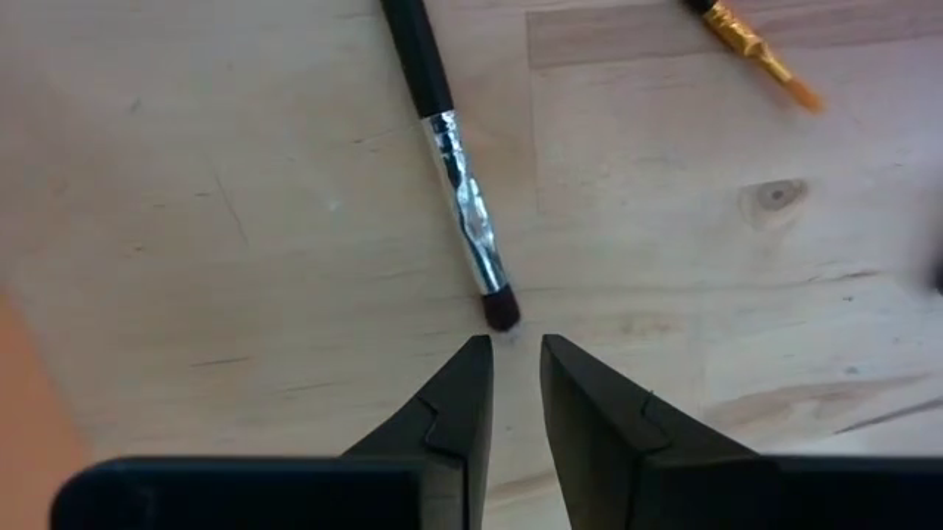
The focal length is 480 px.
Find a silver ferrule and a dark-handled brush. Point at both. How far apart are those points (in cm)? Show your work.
Silver ferrule: at (439, 125), depth ≈ 9.7 cm
Dark-handled brush: at (489, 280), depth ≈ 11.0 cm
Gap across the image ≈ 3.4 cm
Depth gap = 11.0 - 9.7 = 1.3 cm
Straight-line distance = √(gap across the image² + depth gap²) = √(3.4² + 1.3²) = 3.6 cm
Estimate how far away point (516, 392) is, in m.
0.12
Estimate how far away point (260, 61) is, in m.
0.09
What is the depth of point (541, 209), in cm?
11.1
